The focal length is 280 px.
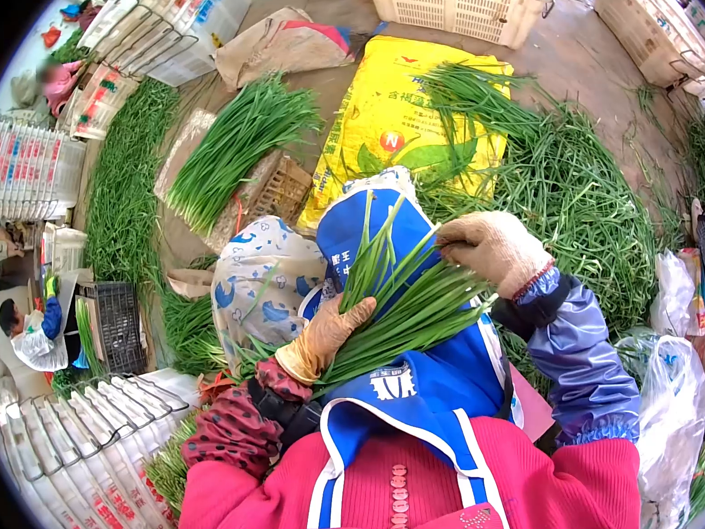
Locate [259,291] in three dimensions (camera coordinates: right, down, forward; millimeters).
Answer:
(-149, 42, 424)

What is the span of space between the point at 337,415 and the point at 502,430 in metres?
0.165

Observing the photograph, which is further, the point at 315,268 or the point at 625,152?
the point at 625,152

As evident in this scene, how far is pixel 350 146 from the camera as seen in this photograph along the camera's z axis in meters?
0.829

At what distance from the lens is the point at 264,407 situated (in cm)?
29.5

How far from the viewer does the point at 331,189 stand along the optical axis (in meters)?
0.832

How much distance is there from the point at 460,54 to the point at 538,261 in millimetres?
917

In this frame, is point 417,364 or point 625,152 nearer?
point 417,364

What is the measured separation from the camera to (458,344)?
351 millimetres

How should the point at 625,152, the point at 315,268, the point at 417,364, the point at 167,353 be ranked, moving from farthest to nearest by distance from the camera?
the point at 167,353, the point at 625,152, the point at 315,268, the point at 417,364

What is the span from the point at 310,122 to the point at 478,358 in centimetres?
65.7

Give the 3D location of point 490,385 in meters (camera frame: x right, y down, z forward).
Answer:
(0.180, 0.161, 0.306)

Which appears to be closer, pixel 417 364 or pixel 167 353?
pixel 417 364

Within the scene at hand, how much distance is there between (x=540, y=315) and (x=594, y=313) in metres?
0.071

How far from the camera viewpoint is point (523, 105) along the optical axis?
2.300 ft

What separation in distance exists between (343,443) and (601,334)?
0.285 meters

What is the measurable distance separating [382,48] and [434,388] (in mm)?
1065

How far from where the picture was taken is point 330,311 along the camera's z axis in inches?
13.85

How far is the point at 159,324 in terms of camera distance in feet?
3.381

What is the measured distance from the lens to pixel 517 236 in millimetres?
263

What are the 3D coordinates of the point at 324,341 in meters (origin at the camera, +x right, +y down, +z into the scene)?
(-0.035, 0.092, 0.319)

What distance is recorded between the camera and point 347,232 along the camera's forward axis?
1.356 feet

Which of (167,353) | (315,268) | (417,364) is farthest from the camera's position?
(167,353)
